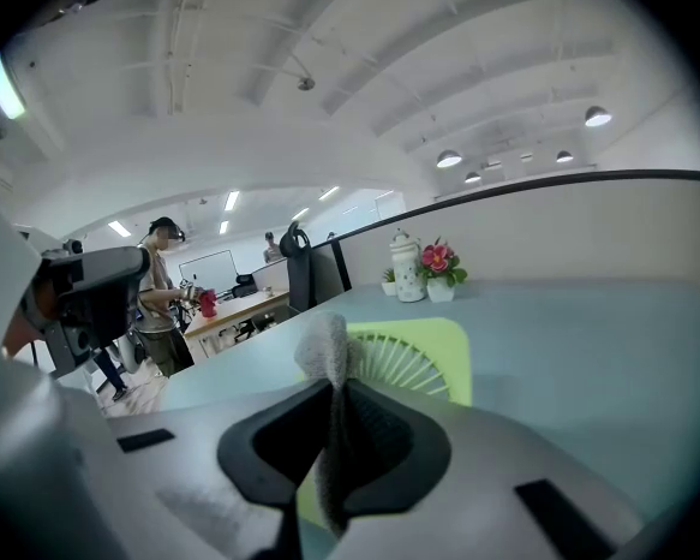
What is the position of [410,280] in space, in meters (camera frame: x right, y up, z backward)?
(0.156, -0.001, -0.459)

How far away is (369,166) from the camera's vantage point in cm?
364.2

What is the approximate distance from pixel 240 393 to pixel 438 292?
0.462m

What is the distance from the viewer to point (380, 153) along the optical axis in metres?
3.827

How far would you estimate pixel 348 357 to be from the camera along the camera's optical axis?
10.8 cm

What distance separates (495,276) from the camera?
448 mm

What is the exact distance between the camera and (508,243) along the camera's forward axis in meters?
0.397

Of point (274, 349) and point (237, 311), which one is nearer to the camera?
point (274, 349)

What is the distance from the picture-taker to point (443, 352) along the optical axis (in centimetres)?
10.1

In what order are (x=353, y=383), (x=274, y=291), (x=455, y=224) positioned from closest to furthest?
(x=353, y=383)
(x=455, y=224)
(x=274, y=291)

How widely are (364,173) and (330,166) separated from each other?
34.34 inches

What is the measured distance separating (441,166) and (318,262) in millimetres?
3640

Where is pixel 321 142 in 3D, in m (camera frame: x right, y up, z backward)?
(-0.503, 2.510, -2.829)

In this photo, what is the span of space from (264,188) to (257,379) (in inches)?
111.09

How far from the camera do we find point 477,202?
16.79 inches

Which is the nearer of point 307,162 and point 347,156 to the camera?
point 307,162

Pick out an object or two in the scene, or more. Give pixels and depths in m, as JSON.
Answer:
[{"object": "fan", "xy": [420, 352], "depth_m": 0.107}, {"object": "cloth", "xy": [322, 344], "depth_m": 0.111}]

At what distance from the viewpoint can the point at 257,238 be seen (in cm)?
483.7
